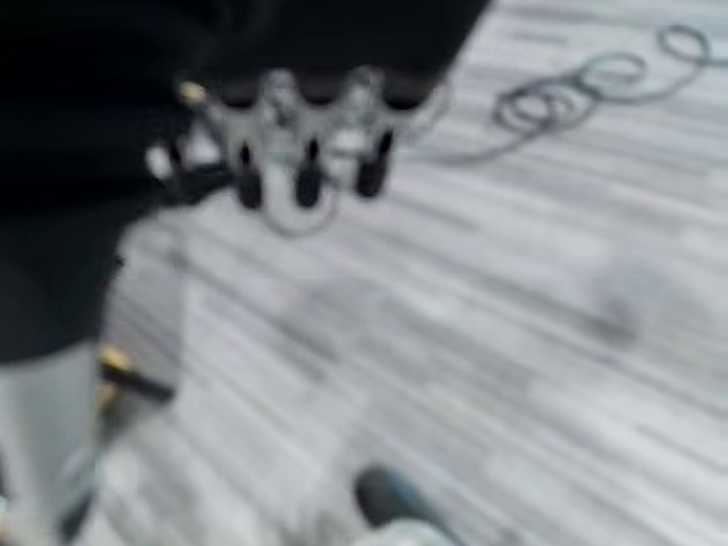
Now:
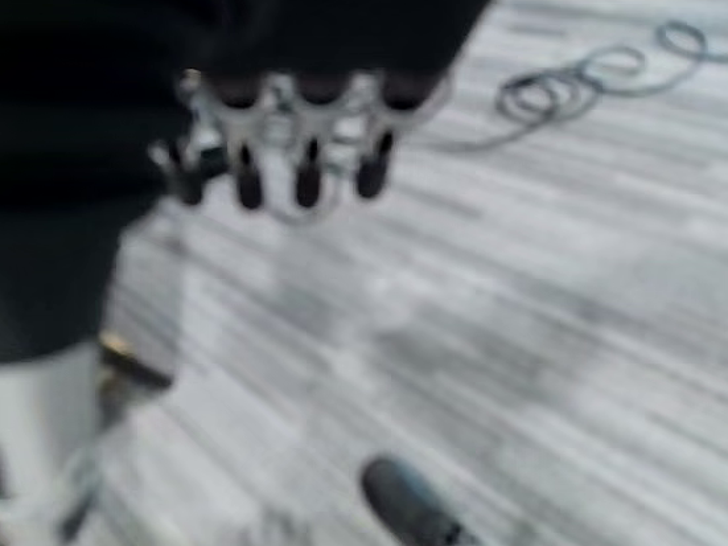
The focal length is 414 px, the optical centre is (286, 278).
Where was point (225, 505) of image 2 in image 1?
[224, 513]
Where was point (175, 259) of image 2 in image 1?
[177, 273]
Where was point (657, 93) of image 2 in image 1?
[657, 100]
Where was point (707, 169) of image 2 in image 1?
[705, 178]
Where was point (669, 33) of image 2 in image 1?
[670, 37]
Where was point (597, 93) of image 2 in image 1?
[596, 101]
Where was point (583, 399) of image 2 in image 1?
[573, 412]
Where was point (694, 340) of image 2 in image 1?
[686, 353]
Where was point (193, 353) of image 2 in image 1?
[194, 365]
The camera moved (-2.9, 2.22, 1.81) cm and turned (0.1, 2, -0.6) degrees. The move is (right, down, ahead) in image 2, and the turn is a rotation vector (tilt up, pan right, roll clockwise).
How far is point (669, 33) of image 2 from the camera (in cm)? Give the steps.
Match in image 1: (670, 37)
Lens distortion: small
Without the rotation = (670, 37) rotated by (-0.1, -2, 0.6) degrees = (646, 49)
Shift in x = 646 - 669 = -23 px
Pixels from centre = 646 - 286 = 360 px
Depth = (focal length * move right - pixels from centre * move ahead) / shift = (414 * (-2.9) - 360 * 1.81) / (-23) = (-1200.6 - 651.6) / (-23) = -1852.2 / (-23) = 80.5 cm
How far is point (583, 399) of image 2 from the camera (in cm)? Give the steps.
Match in image 1: (573, 412)
Lens distortion: small
Without the rotation = (573, 412) rotated by (-0.1, -2, 0.6) degrees = (551, 413)
Shift in x = 551 - 583 = -32 px
Pixels from centre = 551 - 286 = 265 px
Depth = (focal length * move right - pixels from centre * move ahead) / shift = (414 * (-2.9) - 265 * 1.81) / (-32) = (-1200.6 - 479.65) / (-32) = -1680.25 / (-32) = 52.5 cm
